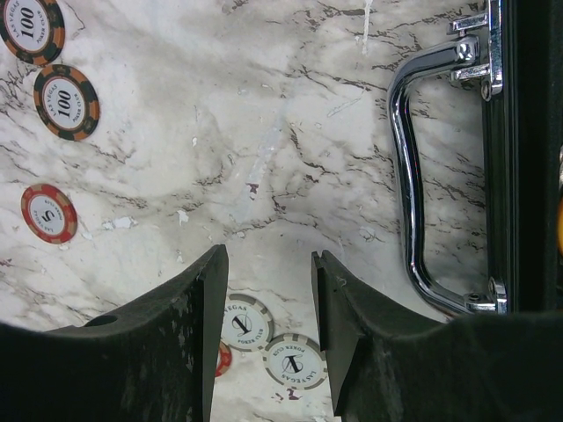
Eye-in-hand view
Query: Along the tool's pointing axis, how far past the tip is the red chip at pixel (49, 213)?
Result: 5.9 cm
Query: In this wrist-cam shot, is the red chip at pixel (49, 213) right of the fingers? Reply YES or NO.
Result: NO
